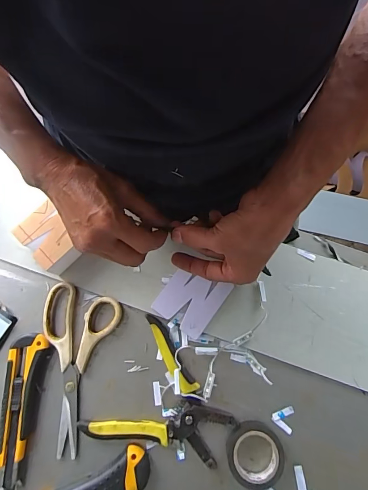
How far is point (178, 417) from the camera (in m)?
0.384
